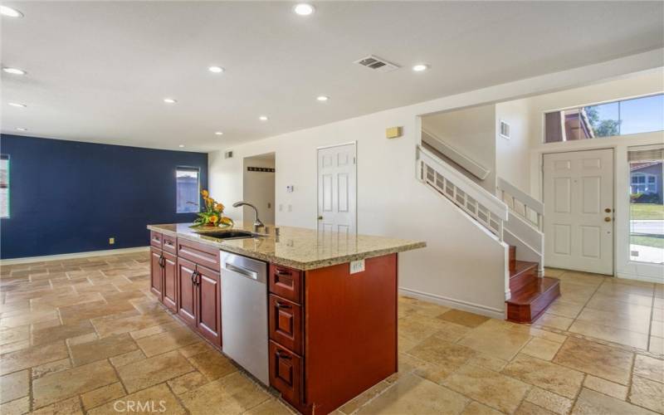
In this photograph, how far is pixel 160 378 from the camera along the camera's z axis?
2.26 m

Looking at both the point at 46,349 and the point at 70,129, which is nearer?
the point at 46,349

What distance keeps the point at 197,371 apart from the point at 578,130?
6446 millimetres

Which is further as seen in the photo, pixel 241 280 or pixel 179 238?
pixel 179 238

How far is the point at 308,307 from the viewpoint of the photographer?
1.76 metres

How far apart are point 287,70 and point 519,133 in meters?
4.39

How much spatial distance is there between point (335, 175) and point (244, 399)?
137 inches

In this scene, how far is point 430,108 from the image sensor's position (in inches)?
154

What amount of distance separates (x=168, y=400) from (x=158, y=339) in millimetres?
1018

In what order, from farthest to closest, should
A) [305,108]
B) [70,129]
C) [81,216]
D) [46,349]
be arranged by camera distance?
[81,216] → [70,129] → [305,108] → [46,349]

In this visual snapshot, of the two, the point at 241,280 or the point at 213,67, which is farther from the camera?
the point at 213,67

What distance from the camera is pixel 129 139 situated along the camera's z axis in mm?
6594

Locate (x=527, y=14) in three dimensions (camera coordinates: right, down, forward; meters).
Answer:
(1.24, -1.22, 2.06)

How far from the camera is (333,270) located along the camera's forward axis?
1.88 meters

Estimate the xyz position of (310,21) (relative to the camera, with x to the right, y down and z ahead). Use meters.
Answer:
(-0.14, -1.22, 2.14)

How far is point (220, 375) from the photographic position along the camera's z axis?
2.30 m

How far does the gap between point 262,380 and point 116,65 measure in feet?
9.32

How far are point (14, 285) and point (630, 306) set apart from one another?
7.97m

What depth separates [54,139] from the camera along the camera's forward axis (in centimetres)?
645

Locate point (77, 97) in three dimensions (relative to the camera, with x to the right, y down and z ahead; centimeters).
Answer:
(-293, -127, 376)

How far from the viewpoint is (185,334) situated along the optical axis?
2.98 m

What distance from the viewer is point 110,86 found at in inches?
133

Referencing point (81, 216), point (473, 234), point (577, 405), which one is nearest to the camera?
point (577, 405)
